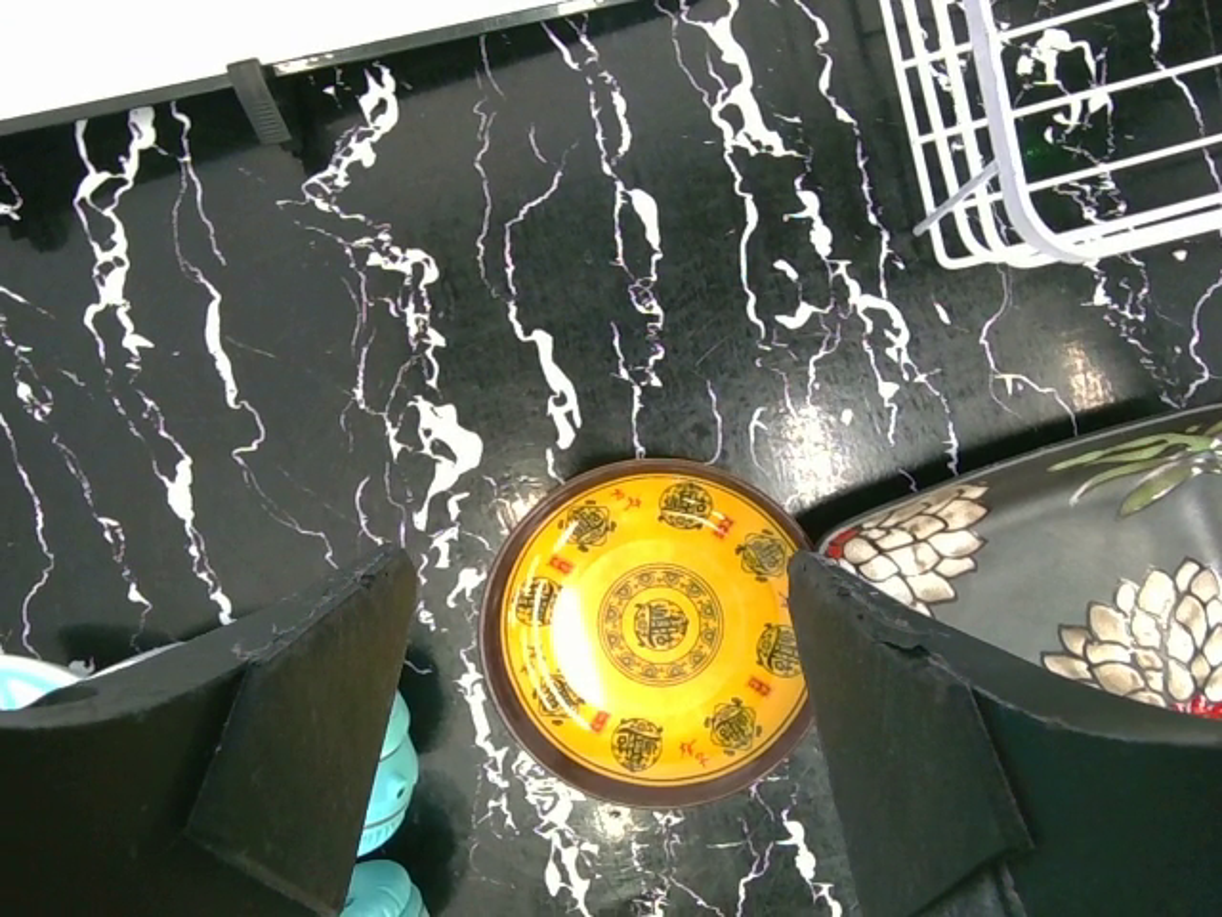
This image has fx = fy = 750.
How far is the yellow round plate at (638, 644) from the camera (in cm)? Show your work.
Actual size ≈ 15.1 cm
Opposite edges: (642, 461), (646, 805)
Apparent size = √((646 - 642)² + (805 - 461)²) = 344 px
Depth = focal length × actual size / apparent size = 750 × 15.1 / 344 = 32.9 cm
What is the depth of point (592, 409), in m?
0.325
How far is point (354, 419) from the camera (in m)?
0.329
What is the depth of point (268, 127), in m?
0.296
